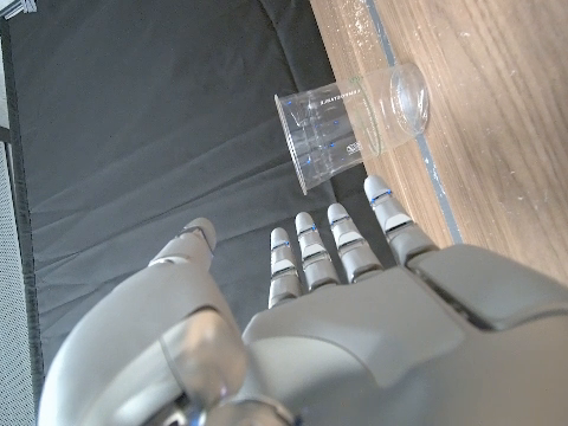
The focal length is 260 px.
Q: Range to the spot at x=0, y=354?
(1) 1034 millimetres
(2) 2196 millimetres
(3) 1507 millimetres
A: 1
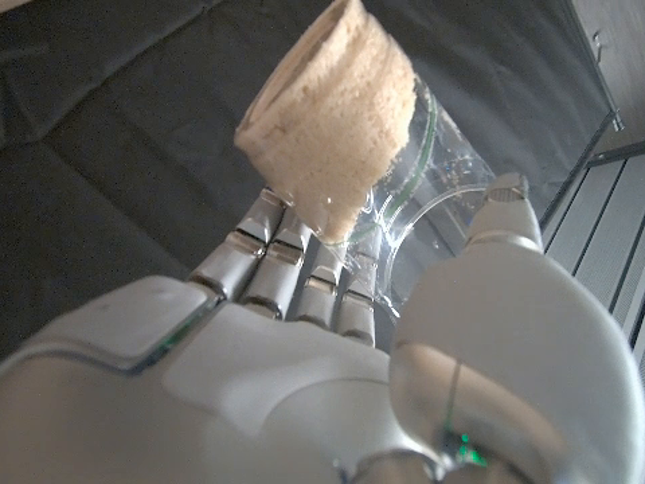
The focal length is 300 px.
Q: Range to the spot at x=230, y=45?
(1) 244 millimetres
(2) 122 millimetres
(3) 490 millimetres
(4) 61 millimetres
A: 3
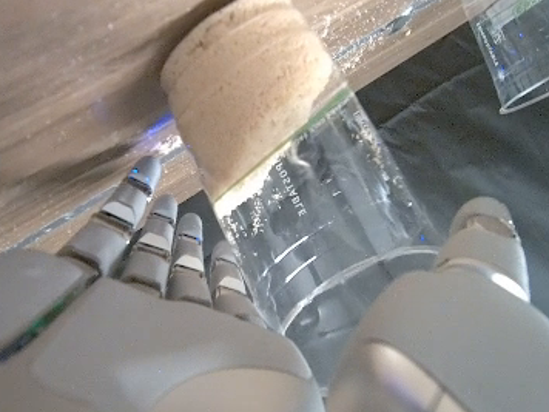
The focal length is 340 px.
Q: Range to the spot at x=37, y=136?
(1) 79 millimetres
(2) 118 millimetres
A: 2
